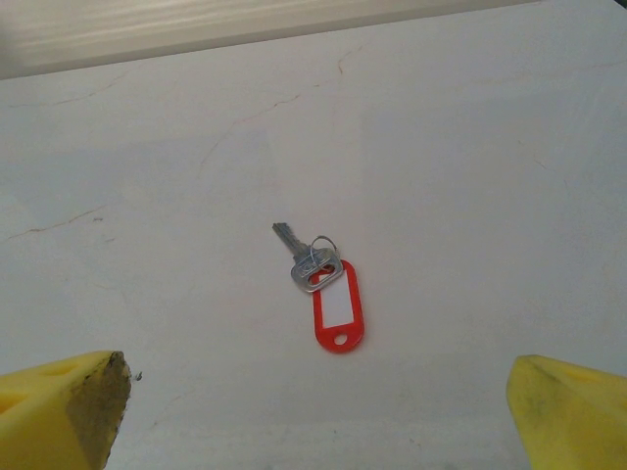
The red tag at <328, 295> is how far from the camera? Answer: 0.19 m
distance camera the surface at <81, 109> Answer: 0.34 m
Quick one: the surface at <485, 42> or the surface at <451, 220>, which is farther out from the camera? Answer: the surface at <485, 42>
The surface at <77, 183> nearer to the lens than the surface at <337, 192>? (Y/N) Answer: N
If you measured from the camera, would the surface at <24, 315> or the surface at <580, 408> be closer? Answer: the surface at <580, 408>
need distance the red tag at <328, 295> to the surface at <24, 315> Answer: 0.16 m
